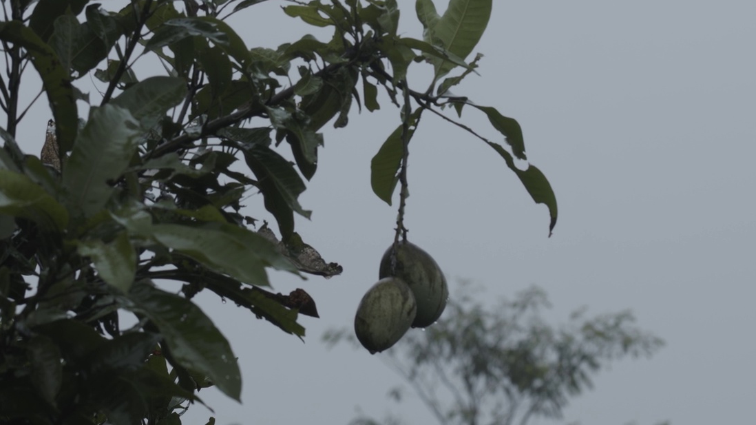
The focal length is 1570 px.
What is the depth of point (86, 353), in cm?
164.4
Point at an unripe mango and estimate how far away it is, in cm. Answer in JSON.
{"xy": [418, 280], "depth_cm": 204.6}
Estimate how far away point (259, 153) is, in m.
1.959
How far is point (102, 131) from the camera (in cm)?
157.3
